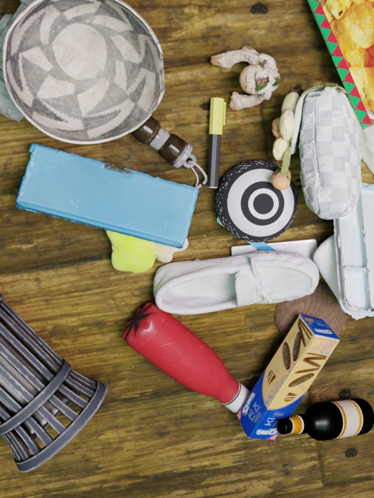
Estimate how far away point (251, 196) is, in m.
0.867
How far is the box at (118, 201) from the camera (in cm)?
88.1
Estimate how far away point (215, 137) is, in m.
0.881
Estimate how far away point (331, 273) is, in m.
0.936
